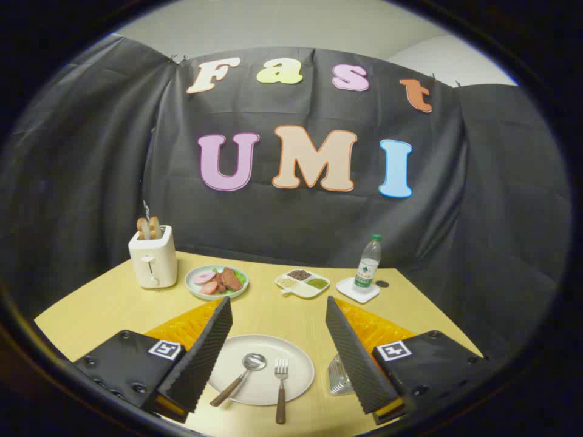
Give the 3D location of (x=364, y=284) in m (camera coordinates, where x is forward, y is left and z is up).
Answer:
(0.618, -0.251, -0.257)

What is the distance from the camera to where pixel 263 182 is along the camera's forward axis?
842mm

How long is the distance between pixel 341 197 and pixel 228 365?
2.642 ft

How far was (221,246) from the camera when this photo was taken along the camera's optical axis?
0.897m

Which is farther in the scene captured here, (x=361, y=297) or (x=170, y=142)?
(x=170, y=142)

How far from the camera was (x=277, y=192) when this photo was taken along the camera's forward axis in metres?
0.852

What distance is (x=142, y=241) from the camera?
0.464 meters

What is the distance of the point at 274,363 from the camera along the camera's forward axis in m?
0.291

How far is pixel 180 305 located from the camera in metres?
0.442

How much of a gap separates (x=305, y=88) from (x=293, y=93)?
6.9 centimetres

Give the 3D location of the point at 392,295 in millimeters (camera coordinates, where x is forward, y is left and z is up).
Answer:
(601, -364, -311)

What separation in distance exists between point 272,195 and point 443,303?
4.222 feet

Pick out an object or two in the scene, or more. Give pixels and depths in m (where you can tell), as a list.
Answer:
- fork (282, 389)
- wire cutlery holder (338, 376)
- white plate (291, 358): 0.305 m
- spoon (242, 376)
- water bottle (367, 262)
- table (99, 315)

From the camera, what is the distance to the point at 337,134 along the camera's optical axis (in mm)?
784

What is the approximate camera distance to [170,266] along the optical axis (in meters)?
0.511

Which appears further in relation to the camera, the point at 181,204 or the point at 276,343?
the point at 181,204

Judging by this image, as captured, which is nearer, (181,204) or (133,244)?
(133,244)

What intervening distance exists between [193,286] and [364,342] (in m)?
0.604
